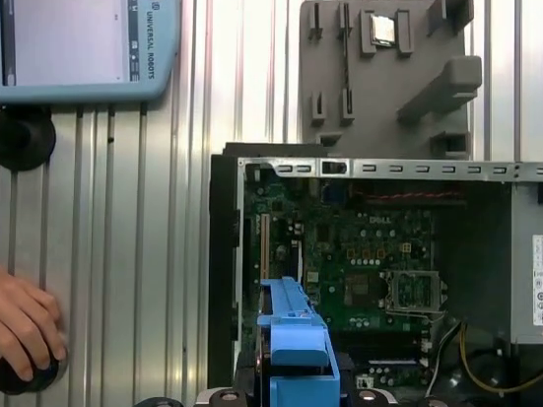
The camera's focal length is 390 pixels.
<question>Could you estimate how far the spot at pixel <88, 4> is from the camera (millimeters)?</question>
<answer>The camera is 471mm from the spot at pixel <88, 4>.</answer>
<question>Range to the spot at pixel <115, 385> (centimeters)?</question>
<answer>About 47.0cm.</answer>
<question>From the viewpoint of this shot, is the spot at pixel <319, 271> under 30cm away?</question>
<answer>no</answer>
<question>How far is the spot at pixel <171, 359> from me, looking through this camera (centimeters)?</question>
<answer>Depth: 47.4cm.</answer>
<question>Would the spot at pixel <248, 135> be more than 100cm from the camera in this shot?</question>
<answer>no</answer>
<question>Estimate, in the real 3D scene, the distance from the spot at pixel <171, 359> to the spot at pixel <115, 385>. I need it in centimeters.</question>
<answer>It comes to 7.7cm.</answer>
